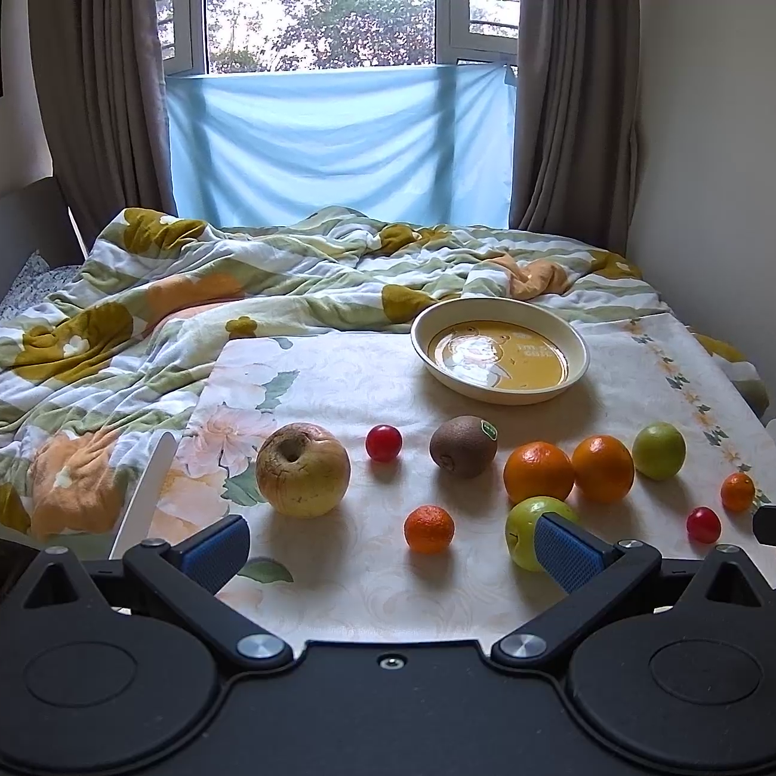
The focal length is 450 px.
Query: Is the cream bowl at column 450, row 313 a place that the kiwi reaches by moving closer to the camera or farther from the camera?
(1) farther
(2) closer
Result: 1
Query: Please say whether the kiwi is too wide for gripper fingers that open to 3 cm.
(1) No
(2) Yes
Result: 2
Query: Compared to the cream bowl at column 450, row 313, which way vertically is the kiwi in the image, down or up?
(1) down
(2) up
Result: 1
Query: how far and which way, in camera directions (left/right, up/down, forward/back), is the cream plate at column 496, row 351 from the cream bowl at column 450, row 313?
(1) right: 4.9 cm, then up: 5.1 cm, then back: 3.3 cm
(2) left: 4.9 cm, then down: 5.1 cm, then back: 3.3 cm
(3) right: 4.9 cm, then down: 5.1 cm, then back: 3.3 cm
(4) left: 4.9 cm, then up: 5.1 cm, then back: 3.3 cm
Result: 3
